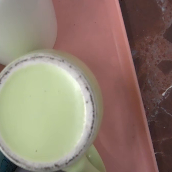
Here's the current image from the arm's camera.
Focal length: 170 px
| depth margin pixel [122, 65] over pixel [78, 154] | 10.7 cm. |
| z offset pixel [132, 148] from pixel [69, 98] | 10.8 cm. |
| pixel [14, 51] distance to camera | 11.1 cm. |
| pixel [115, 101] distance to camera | 19.3 cm. |
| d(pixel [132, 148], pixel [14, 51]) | 15.4 cm. |
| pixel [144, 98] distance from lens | 19.9 cm. |
